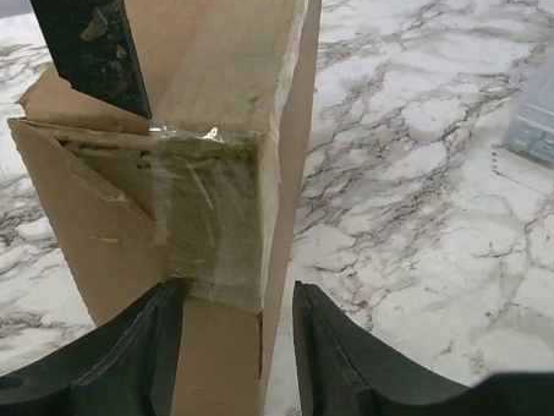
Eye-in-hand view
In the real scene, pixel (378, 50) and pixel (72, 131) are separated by 46 cm, point to point.
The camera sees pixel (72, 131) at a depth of 11 cm.
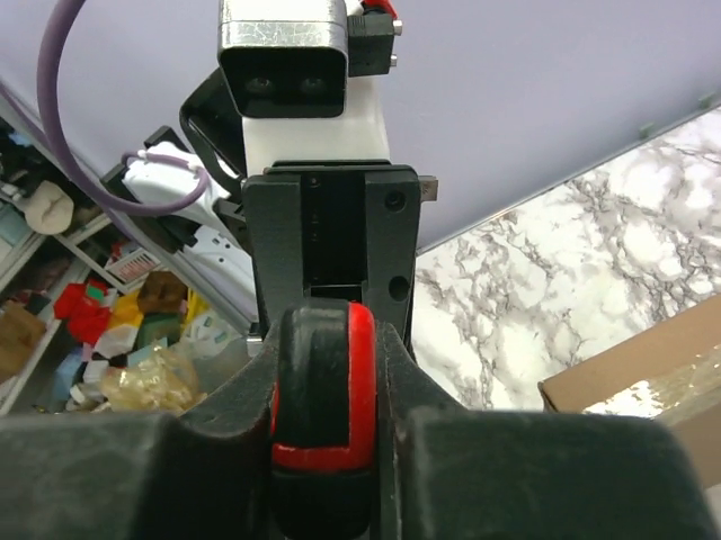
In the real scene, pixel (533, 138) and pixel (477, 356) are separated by 40 cm, point to point.
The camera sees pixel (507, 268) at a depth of 68 cm.
